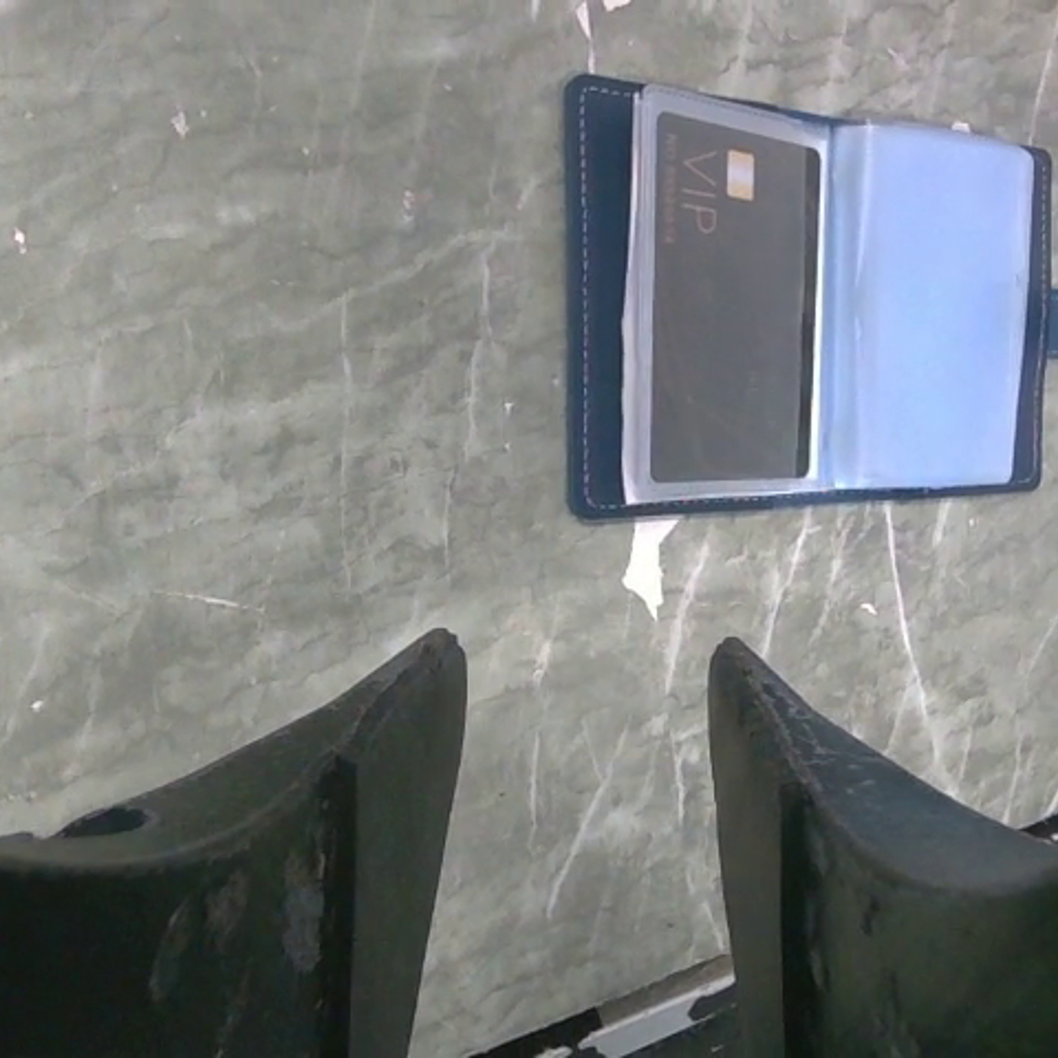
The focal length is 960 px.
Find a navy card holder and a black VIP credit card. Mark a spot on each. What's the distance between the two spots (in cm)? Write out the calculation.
Navy card holder: at (803, 369), depth ≈ 24.9 cm
Black VIP credit card: at (739, 177), depth ≈ 23.2 cm
Gap across the image ≈ 4.8 cm
Depth gap = 24.9 - 23.2 = 1.7 cm
Distance = √(gap across the image² + depth gap²) = √(4.8² + 1.7²) = 5.1 cm
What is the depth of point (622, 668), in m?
0.247
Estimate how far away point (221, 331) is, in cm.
19.8
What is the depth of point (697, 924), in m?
0.266
